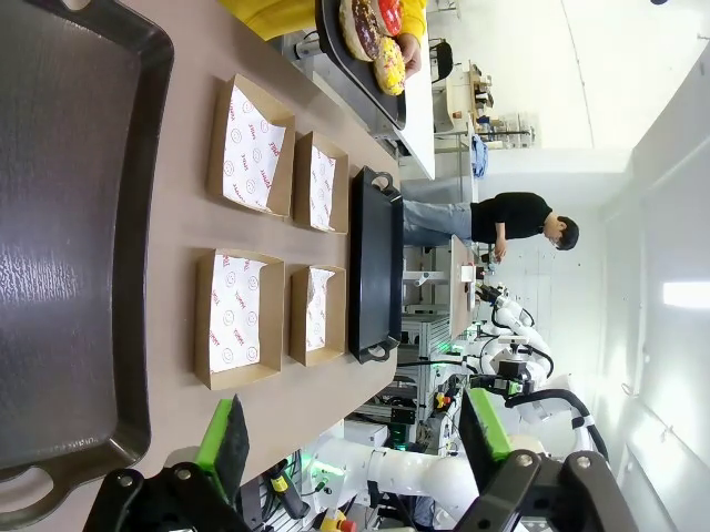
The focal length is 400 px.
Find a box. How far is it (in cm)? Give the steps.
Position in the image: (272, 274)
Edges: (237, 385), (241, 250)
Span in the image = √((241 − 237)² + (385 − 250)²) = 135 px
Physical span ≈ 15.6 cm
Depth = focal length × physical span / span in the image = 400 × 15.6 / 135 = 46.2 cm
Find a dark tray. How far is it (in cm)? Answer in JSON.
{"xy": [84, 77], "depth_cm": 25.0}
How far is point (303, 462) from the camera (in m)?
0.86
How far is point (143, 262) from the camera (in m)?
0.30
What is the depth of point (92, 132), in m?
0.27
